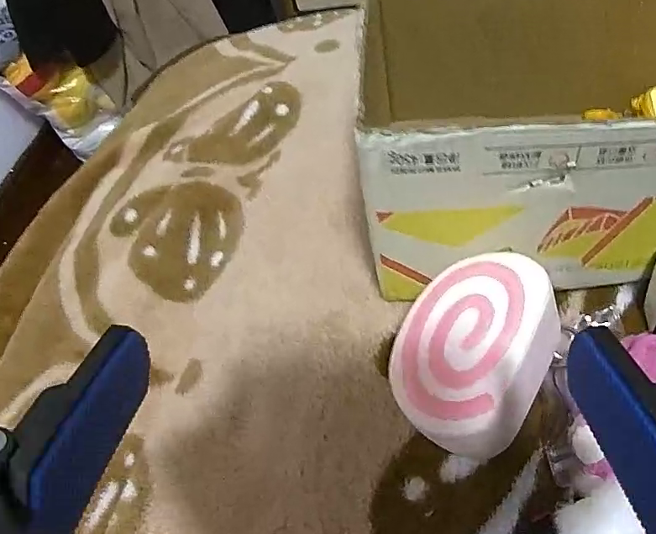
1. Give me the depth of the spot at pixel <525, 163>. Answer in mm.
174
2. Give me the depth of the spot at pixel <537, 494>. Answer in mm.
199
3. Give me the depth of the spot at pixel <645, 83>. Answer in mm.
283
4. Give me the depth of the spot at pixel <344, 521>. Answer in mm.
210
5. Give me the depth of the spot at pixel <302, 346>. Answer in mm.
262
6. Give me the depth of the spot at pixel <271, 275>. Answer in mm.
294
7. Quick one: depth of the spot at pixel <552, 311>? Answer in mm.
194
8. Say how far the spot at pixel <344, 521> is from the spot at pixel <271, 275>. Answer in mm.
142
